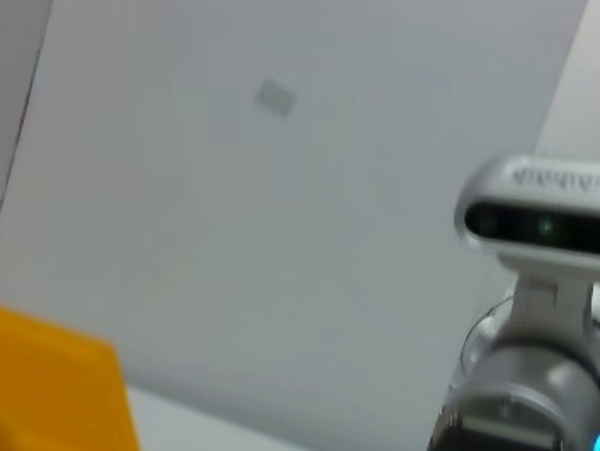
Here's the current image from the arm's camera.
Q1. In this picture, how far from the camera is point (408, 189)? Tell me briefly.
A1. It's about 0.832 metres away.

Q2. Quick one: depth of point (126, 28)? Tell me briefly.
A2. I'd say 0.827 metres.

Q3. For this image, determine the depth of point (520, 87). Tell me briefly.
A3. Its depth is about 0.820 metres.

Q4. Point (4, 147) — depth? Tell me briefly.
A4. Around 0.821 metres.

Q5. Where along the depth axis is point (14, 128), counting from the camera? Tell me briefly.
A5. Point (14, 128) sits about 0.828 metres away.

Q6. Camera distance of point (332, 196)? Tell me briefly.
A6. The depth is 0.835 metres.

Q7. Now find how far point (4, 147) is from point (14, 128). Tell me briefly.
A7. Somewhere around 0.018 metres.

